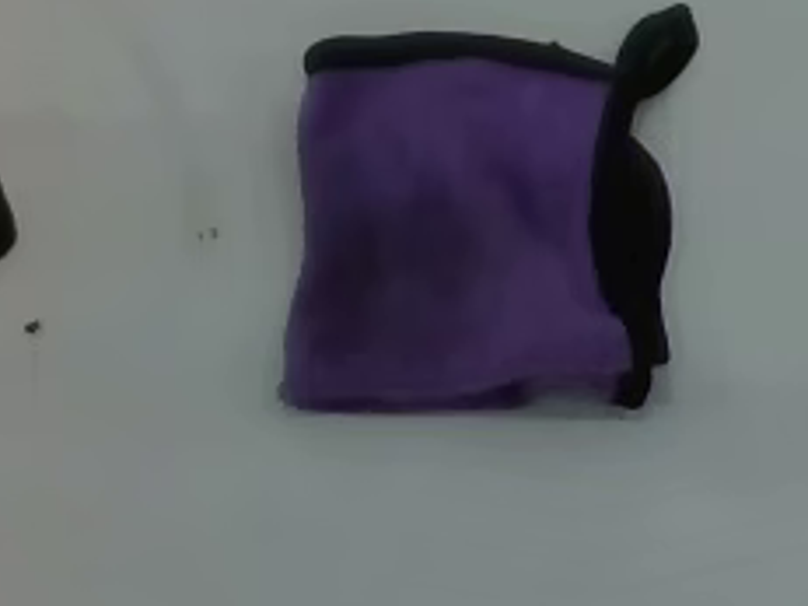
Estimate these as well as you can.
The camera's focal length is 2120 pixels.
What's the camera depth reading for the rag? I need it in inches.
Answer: 23.0 inches
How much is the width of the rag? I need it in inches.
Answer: 4.1 inches
